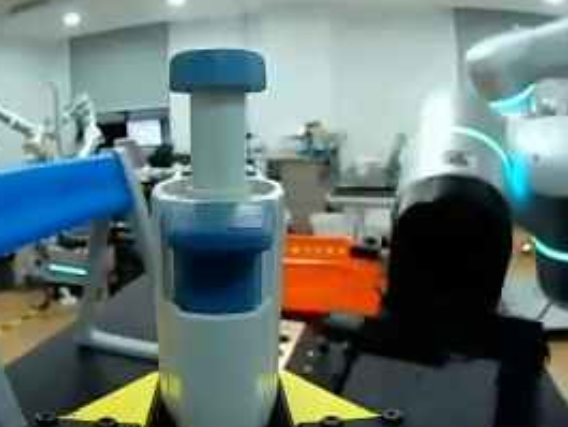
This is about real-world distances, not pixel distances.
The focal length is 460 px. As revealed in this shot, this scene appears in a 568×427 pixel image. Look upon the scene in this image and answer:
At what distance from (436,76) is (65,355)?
5430mm

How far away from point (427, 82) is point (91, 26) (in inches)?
173.04

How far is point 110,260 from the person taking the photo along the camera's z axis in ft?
8.672

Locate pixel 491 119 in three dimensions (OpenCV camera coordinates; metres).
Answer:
(0.193, -0.084, 0.381)

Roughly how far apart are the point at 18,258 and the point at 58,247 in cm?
64.9

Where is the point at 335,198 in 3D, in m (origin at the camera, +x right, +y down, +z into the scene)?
(0.226, -0.064, 1.982)

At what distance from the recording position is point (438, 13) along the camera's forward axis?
500.5cm

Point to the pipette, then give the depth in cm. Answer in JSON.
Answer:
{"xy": [215, 292], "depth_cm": 7.9}

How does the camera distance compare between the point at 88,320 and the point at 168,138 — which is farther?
the point at 168,138

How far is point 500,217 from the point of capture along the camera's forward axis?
0.699 ft

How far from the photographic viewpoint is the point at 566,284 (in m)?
0.348

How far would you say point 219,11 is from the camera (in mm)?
5281

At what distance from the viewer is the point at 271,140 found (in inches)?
216.54

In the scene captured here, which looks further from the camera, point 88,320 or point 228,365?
point 88,320

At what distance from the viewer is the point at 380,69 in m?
5.214

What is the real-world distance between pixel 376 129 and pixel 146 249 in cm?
508.7

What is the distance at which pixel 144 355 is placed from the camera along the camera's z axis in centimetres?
55.2

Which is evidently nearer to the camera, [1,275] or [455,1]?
[1,275]
